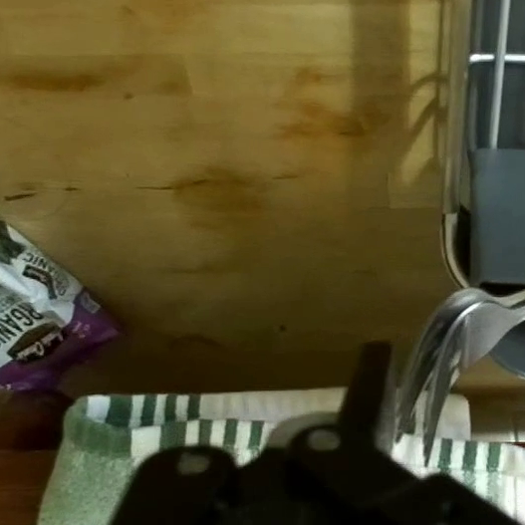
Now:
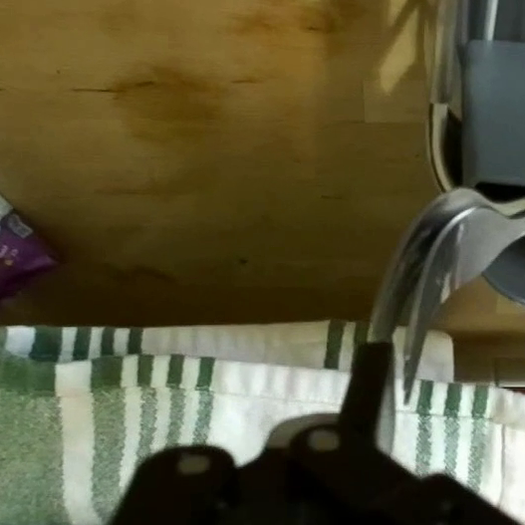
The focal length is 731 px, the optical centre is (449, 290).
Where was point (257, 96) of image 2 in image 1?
[296, 188]
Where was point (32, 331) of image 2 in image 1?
[107, 399]
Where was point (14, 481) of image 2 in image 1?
out of view
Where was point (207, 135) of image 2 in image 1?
[253, 222]
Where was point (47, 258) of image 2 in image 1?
[113, 330]
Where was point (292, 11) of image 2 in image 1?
[326, 120]
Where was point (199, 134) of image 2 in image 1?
[246, 222]
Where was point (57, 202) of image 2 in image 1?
[121, 281]
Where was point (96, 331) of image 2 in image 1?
[160, 398]
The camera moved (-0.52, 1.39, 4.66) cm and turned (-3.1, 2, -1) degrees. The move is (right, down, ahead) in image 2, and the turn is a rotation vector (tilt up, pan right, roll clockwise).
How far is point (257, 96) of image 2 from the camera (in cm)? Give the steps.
Match in image 1: (296, 188)
Lens distortion: small
Corrected for the turn = (296, 188) rotated by (3.1, -2, 1) degrees = (270, 143)
Disparity in y = 143 − 96 = 47 px
Pixels from centre = 143 − 290 = -147 px
Depth = (focal length × move down − pixels from centre × move ahead) ÷ disparity = (731 × 1.39 − (-147) × 4.66) ÷ 47 = (1016.09 − (-685.02)) ÷ 47 = 1701.11 ÷ 47 = 36.2 cm
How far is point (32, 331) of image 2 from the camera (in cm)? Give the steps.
Match in image 1: (107, 399)
Lens distortion: small
Corrected for the turn = (107, 399) rotated by (3.1, -2, 1) degrees = (76, 354)
Disparity in x = 76 − 32 = 44 px
Pixels from centre = 76 − 449 = -373 px
Depth = (focal length × move right − pixels from centre × move ahead) ÷ disparity = (731 × (-0.52) − (-373) × 4.66) ÷ 44 = (-380.12 − (-1738.18)) ÷ 44 = 1358.06 ÷ 44 = 30.9 cm
